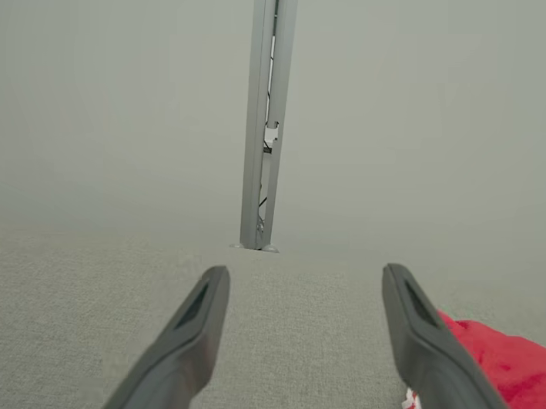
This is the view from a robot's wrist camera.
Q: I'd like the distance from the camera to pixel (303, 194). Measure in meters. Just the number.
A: 0.809
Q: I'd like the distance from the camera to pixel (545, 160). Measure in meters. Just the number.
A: 0.736
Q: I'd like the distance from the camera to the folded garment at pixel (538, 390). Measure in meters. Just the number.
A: 0.254
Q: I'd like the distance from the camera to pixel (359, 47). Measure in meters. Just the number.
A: 0.733
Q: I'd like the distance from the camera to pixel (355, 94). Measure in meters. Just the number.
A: 0.753
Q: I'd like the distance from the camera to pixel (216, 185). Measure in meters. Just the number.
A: 0.812
